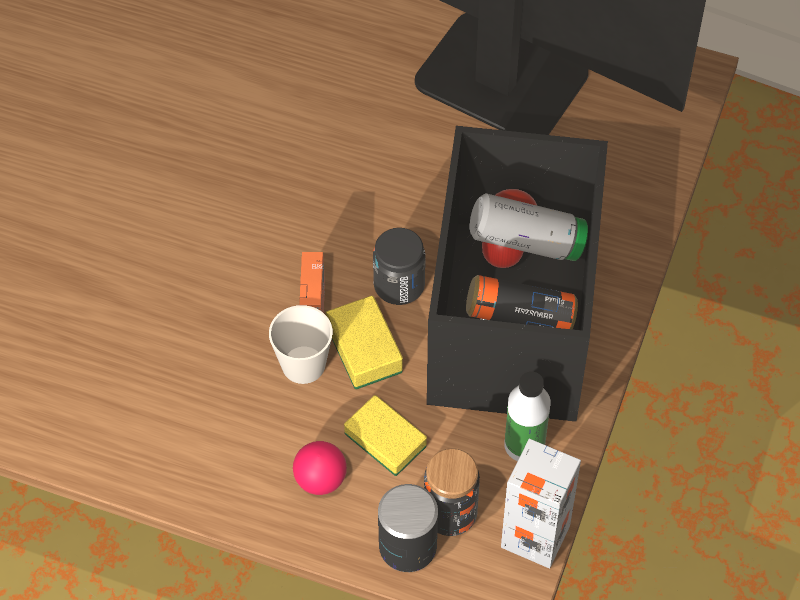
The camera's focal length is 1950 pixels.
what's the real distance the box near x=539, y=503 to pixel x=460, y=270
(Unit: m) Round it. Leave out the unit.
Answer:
0.5
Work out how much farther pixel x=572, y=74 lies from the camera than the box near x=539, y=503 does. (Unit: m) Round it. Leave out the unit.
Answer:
0.5
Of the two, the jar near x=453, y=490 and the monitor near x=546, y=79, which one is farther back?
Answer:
monitor
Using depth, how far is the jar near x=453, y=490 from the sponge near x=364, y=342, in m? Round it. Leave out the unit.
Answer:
0.3
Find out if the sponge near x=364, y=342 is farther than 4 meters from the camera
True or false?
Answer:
false
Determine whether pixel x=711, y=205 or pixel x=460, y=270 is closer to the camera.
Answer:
pixel x=460, y=270
